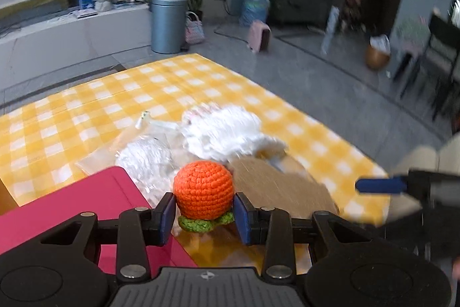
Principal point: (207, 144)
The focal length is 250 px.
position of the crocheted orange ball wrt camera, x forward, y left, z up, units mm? (133, 2, -26)
